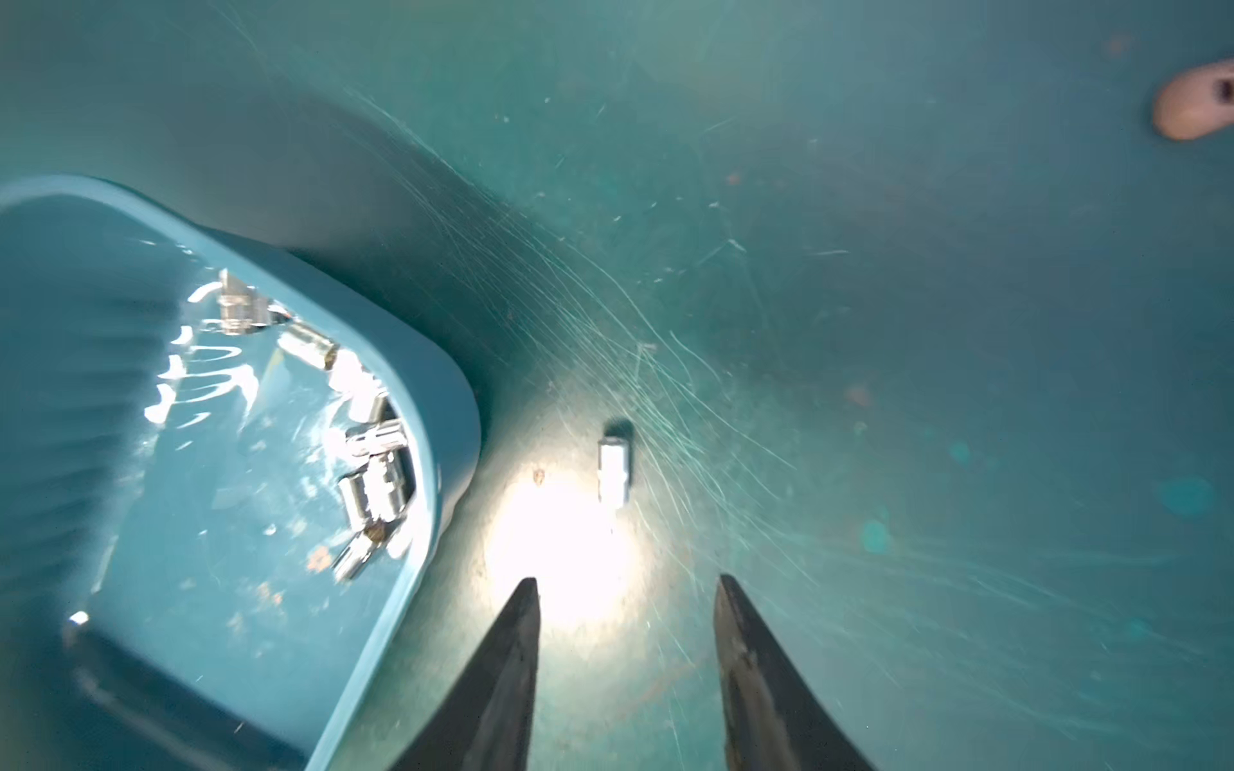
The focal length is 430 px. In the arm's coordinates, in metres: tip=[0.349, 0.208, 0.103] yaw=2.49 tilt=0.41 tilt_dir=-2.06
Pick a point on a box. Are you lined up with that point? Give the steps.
Box: at (134, 534)
Where the gripper would land: (630, 495)
Gap right in the image ≈ -0.230 m
Gap up in the image ≈ -0.027 m
Image right, in the arm's axes = (cos(yaw), sin(yaw)) = (cos(2.49), sin(2.49)) = (-0.795, 0.606)
Image up, in the arm's axes = (-sin(yaw), cos(yaw)) = (-0.606, -0.795)
Move = gap right * image right + gap up * image up = -0.230 * (-0.795, 0.606) + (-0.027) * (-0.606, -0.795) = (0.199, -0.118) m
New position = tip + move = (0.349, 0.208) + (0.199, -0.118) = (0.548, 0.090) m
Distance to move = sqrt(0.199^2 + (-0.118)^2) = 0.231 m
Lined up (within 0.02 m)? 0.231 >= 0.02, so no
